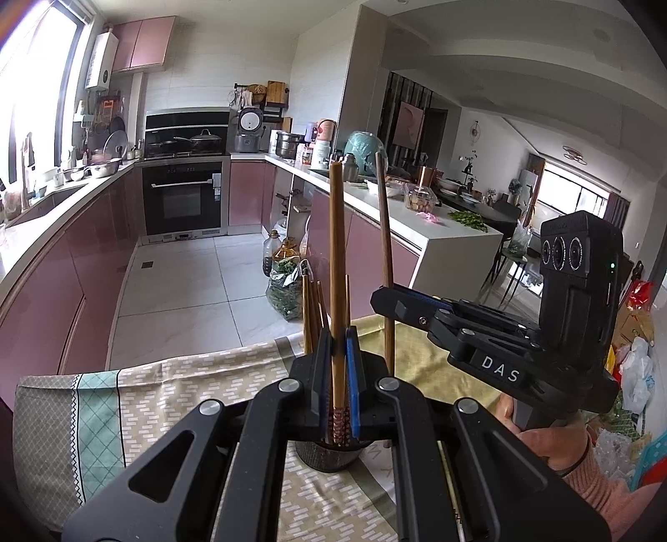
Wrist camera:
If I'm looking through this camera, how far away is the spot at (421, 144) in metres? It's about 3.791 meters away.
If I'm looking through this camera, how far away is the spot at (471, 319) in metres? It's about 0.163 meters away.
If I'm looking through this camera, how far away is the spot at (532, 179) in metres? It's about 5.154 meters away.
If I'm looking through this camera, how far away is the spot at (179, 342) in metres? It's about 1.193 meters away.
